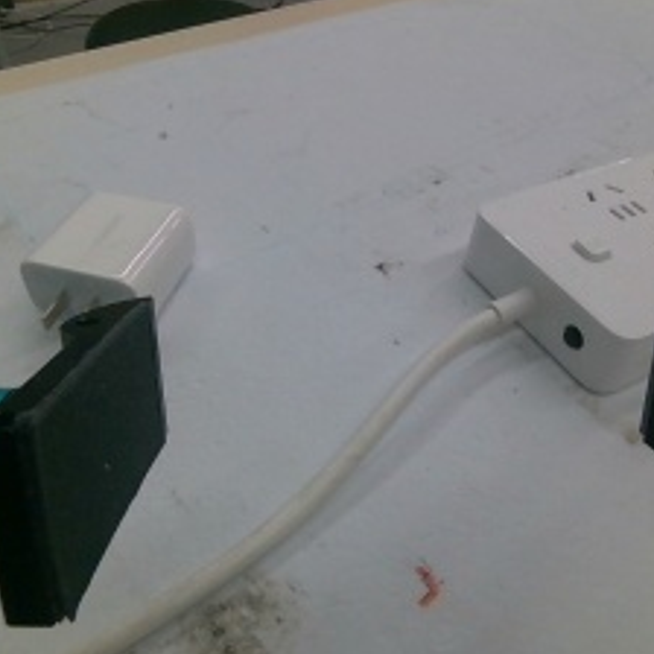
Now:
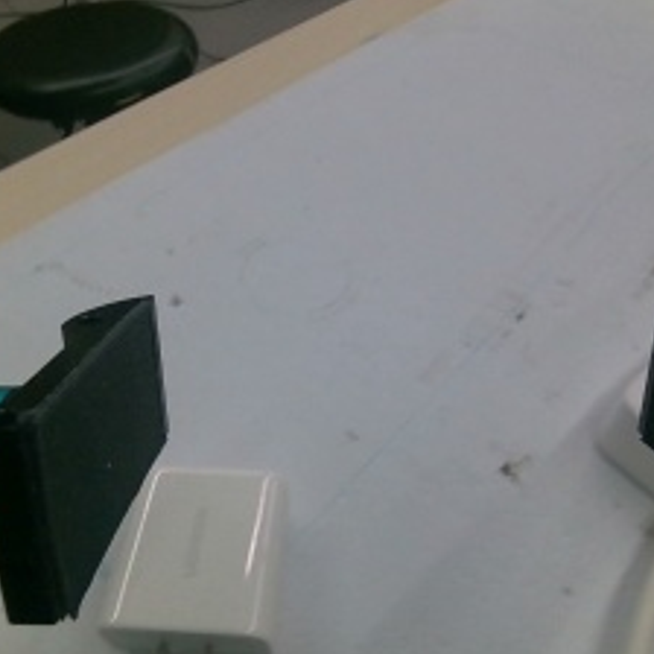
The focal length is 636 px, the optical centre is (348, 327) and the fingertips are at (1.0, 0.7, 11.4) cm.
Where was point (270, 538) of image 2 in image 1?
[164, 244]
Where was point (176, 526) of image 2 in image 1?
[96, 220]
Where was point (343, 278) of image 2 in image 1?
[300, 140]
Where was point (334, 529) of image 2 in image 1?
[227, 276]
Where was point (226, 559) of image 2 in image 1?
[128, 238]
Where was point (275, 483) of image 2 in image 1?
[182, 214]
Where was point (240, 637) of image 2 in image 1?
[115, 283]
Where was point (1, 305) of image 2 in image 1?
[31, 120]
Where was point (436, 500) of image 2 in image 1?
[315, 275]
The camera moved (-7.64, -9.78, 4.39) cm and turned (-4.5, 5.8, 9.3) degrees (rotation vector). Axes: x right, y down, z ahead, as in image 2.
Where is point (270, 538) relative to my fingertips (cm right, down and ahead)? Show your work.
Match in image 1: (164, 244)
Lens distortion: small
With the camera's turn undone = (164, 244) rotated by (4.5, -5.8, -9.3) degrees = (74, 227)
Disparity in y = 227 - 538 = -311 px
Pixels from centre = 227 - 327 = -100 px
Depth = (focal length · move down - pixels from centre · move ahead) / disparity = (636 · (-9.78) - (-100) · 4.39) / (-311) = (-6220.08 - (-439)) / (-311) = -5781.08 / (-311) = 18.6 cm
Right of the camera = (x - centre x) · depth / focal length = (270 - 348) · 18.6 / 636 = -2.3 cm
Down from the camera = (y - centre y) · depth / focal length = (538 - 327) · 18.6 / 636 = 6.2 cm
Offset = (right, down, depth) - fingertips = (-2.3, 6.2, 18.6) - (1.0, 0.7, 11.4) = (-3.3, 5.5, 7.2) cm
If I closed now, would that point be between the fingertips? no
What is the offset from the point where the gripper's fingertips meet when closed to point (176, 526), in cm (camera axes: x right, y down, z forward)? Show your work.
Match in image 1: (96, 220)
Lens distortion: small
With the camera's turn undone = (96, 220) rotated by (4.5, -5.8, -9.3) degrees = (-5, 212)
Disparity in y = 212 - 526 = -314 px
Pixels from centre = 212 - 327 = -115 px
Depth = (focal length · move down - pixels from centre · move ahead) / disparity = (636 · (-9.78) - (-115) · 4.39) / (-314) = (-6220.08 - (-504.85)) / (-314) = -5715.23 / (-314) = 18.2 cm
Right of the camera = (x - centre x) · depth / focal length = (176 - 348) · 18.2 / 636 = -4.9 cm
Down from the camera = (y - centre y) · depth / focal length = (526 - 327) · 18.2 / 636 = 5.7 cm
Offset = (right, down, depth) - fingertips = (-4.9, 5.7, 18.2) - (1.0, 0.7, 11.4) = (-5.9, 5.0, 6.8) cm
If I closed now, would that point be between the fingertips? no
